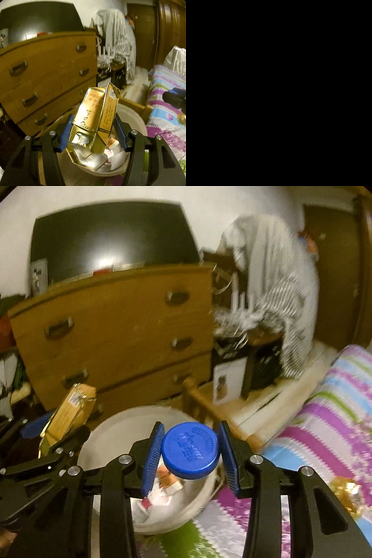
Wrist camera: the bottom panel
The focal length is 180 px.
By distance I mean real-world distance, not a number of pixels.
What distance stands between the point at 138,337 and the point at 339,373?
0.765m

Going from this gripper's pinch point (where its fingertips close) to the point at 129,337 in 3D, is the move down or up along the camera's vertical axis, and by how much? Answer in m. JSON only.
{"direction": "up", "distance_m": 0.167}

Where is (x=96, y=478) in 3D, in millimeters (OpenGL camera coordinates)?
(-42, -48, -62)

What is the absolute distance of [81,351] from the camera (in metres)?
0.504

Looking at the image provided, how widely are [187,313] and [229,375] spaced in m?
0.466

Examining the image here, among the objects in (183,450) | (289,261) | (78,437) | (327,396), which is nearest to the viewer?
(183,450)

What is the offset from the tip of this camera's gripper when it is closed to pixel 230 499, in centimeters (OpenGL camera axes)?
(6.2, -15.3, -8.8)

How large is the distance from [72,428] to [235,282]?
1321 mm

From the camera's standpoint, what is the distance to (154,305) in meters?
0.585

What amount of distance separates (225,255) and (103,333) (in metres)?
1.012

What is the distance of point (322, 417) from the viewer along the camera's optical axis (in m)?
0.323

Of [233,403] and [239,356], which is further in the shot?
[233,403]

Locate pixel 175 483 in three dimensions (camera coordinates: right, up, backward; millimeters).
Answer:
(-23, -237, -323)

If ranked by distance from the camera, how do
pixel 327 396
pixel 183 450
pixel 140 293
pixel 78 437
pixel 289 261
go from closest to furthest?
pixel 183 450 → pixel 78 437 → pixel 327 396 → pixel 140 293 → pixel 289 261

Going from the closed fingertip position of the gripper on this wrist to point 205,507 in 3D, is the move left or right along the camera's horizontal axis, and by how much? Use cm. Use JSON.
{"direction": "right", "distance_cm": 2.3}

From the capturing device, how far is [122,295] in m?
0.508

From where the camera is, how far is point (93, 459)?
276 mm

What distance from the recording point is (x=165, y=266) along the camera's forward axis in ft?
1.761

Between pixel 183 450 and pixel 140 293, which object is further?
pixel 140 293

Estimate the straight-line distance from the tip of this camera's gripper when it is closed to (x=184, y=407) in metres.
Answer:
0.323

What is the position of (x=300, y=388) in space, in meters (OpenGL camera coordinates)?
(0.898, -0.115, -1.167)

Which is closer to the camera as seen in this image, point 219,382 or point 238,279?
point 219,382

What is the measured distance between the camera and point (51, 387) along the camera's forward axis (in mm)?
479

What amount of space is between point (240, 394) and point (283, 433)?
0.778 metres

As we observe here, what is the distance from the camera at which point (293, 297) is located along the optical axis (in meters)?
0.960

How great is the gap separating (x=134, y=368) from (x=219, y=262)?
912mm

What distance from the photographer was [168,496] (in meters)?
0.327
